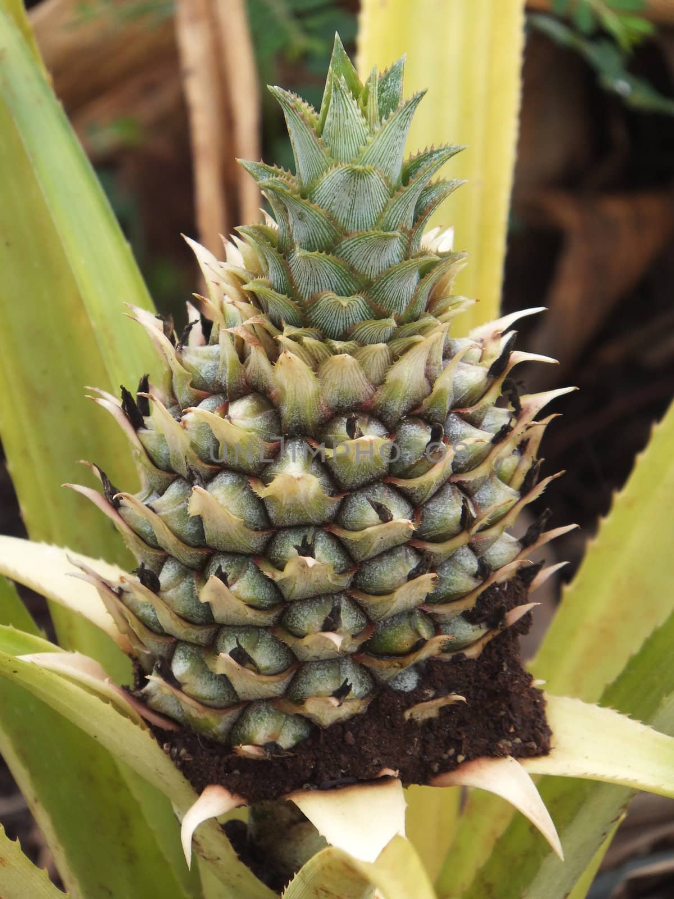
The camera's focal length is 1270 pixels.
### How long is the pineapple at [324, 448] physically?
7.5 inches

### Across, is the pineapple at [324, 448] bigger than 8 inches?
no

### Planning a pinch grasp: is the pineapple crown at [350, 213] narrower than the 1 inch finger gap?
no

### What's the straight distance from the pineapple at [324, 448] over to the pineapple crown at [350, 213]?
2.5 inches

